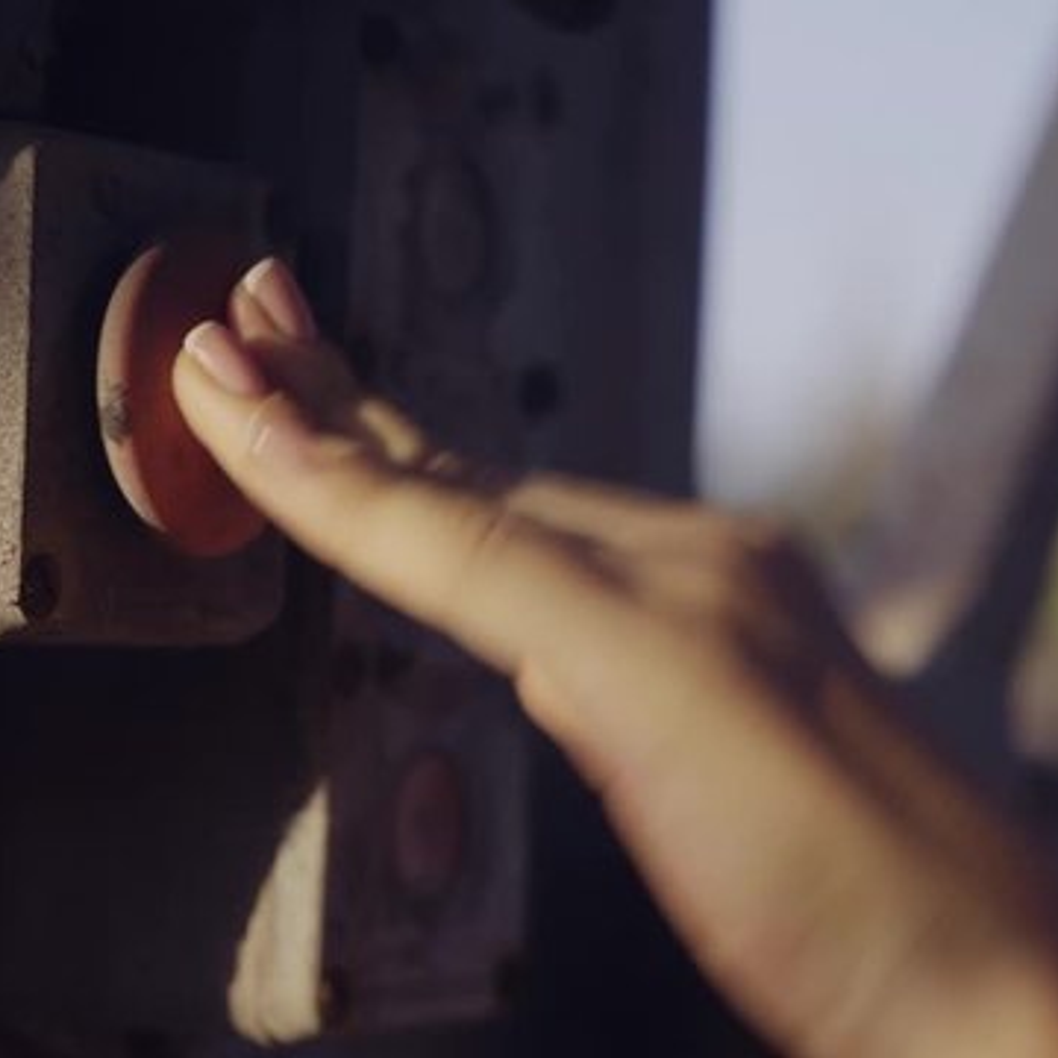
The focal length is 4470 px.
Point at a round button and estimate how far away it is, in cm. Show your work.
Position in the image: (151, 404)
Endpoints: (157, 248), (183, 551)
Apparent size = sqrt((183 - 157)^2 + (551 - 248)^2) = 304 px
Real size ≈ 4.4 cm
Distance = focal length * real size / apparent size = 4470 * 4.4 / 304 = 64.7 cm
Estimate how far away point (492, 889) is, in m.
0.759
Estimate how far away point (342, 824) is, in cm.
70.9
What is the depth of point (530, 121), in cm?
77.9
